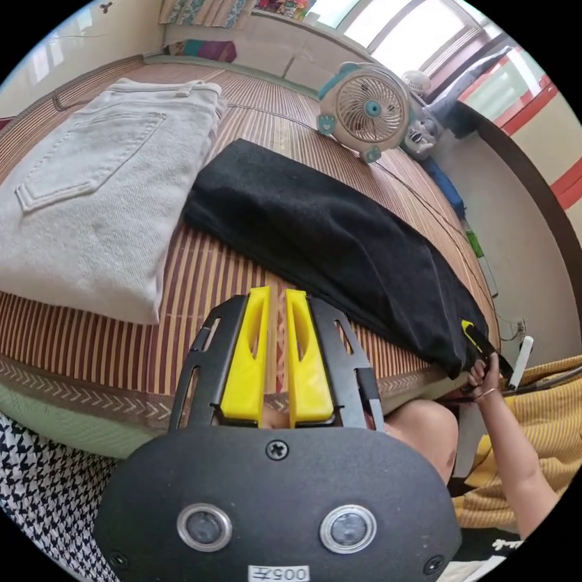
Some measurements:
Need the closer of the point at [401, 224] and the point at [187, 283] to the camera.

the point at [187, 283]

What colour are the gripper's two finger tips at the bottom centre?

The gripper's finger tips are yellow.

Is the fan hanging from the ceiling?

No, the fan is standing on the striped mat, not hanging from the ceiling.

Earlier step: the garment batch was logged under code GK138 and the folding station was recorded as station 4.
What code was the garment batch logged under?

The garment batch was logged under code GK138.

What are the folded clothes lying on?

The folded clothes are lying on a striped mat that covers the bed.

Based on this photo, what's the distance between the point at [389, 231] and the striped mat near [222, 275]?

around 36.0cm

